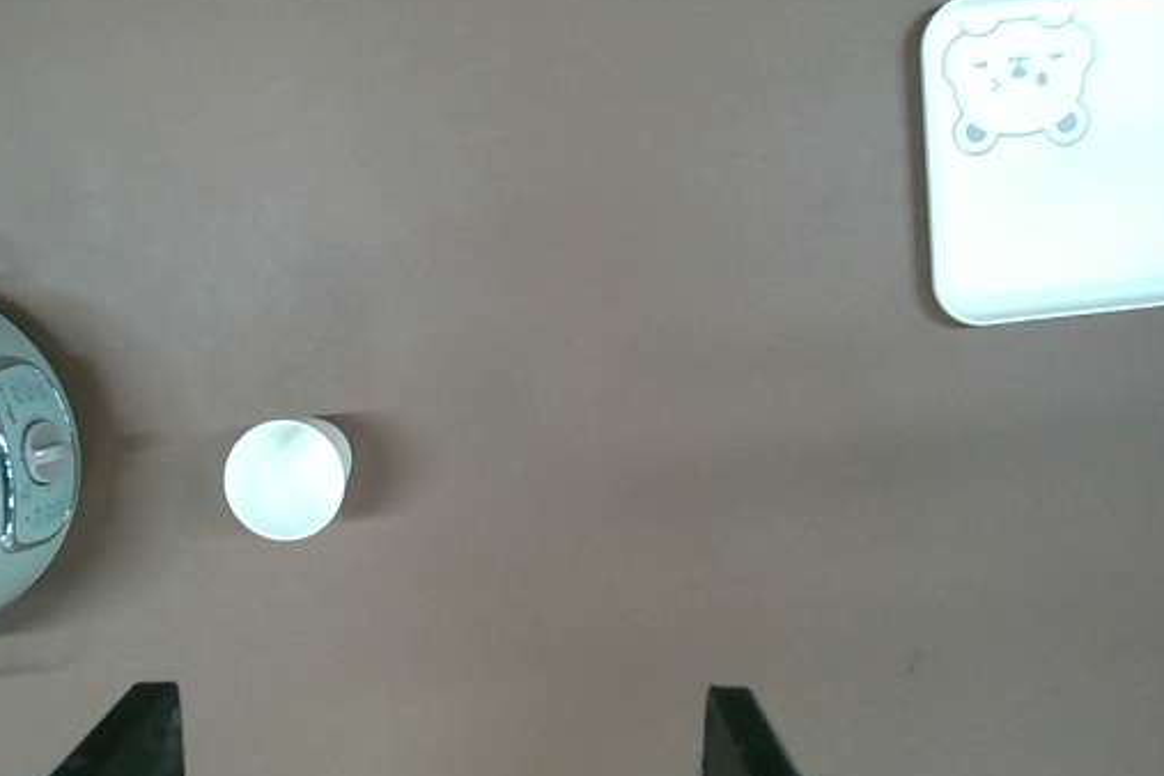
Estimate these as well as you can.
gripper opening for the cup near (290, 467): 7.6cm.
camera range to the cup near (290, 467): 56.9cm.
